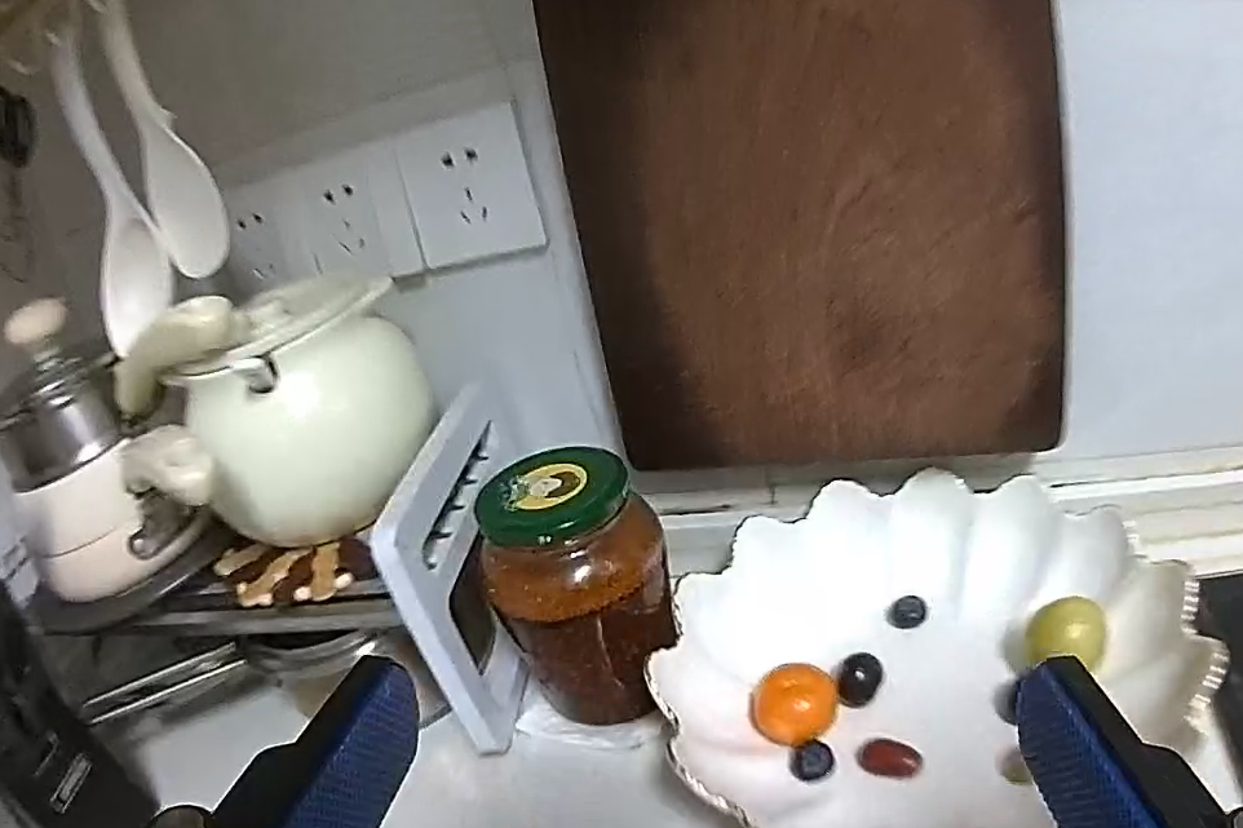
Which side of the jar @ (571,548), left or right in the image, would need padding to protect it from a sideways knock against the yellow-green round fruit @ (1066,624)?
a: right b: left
a
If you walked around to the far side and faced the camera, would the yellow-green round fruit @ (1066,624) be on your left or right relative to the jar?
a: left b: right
a
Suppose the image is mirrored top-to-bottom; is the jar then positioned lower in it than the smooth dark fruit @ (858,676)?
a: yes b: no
a
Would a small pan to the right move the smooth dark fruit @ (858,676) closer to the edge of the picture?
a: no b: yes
a
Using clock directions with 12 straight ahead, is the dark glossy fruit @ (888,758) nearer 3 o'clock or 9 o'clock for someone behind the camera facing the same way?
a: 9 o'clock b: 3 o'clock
b
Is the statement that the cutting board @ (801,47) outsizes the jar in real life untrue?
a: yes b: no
b
